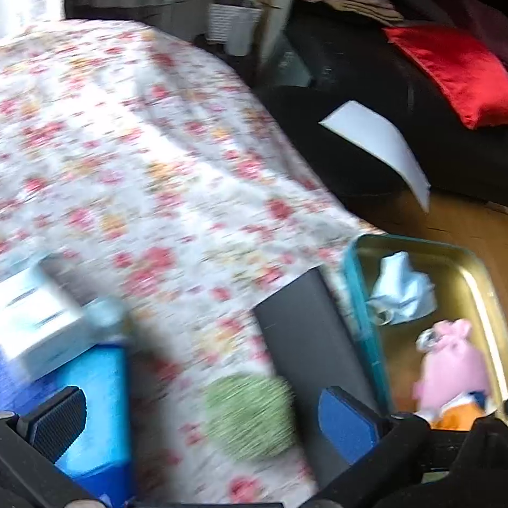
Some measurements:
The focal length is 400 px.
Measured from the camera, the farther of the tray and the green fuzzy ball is the tray.
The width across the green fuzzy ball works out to 6 cm.
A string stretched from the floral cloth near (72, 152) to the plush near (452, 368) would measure 44 cm.
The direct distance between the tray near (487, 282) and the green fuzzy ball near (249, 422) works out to 36 cm.
